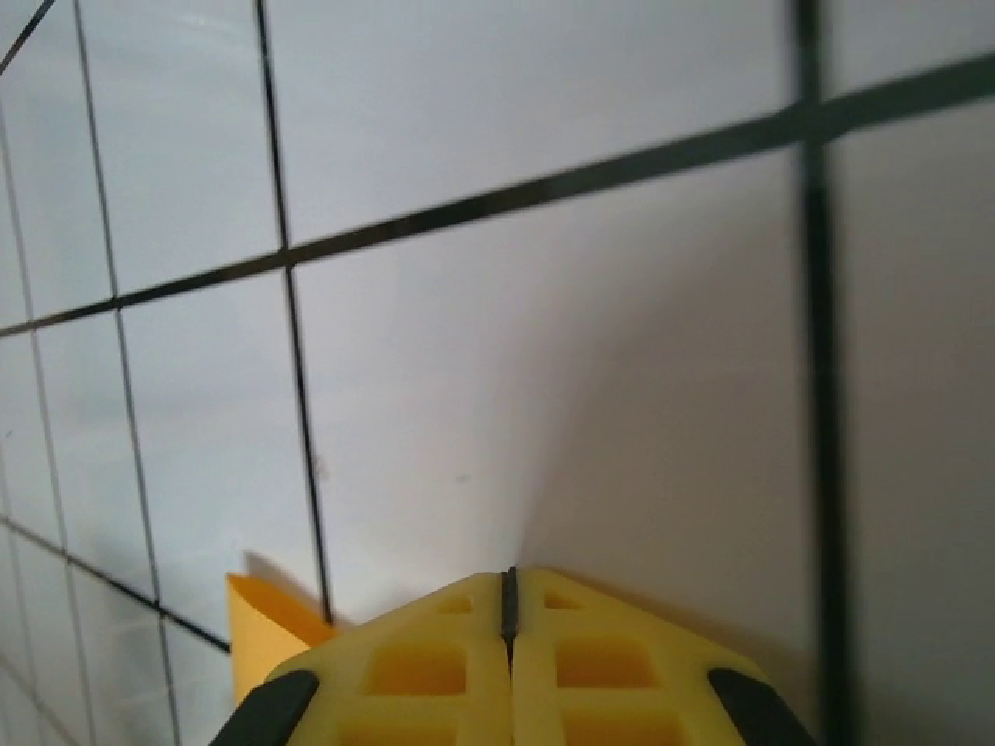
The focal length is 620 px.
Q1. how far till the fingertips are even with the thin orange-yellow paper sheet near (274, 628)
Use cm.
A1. Something like 2.9 cm.

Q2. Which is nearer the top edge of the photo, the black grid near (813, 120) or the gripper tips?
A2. The black grid near (813, 120) is nearer the top of the photo than the gripper tips.

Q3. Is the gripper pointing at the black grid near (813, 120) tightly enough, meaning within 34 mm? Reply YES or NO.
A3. NO

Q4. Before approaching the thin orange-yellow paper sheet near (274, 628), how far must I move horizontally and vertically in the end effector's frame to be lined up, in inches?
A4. It's 2.0 in left and 1.5 in down in the gripper's frame.

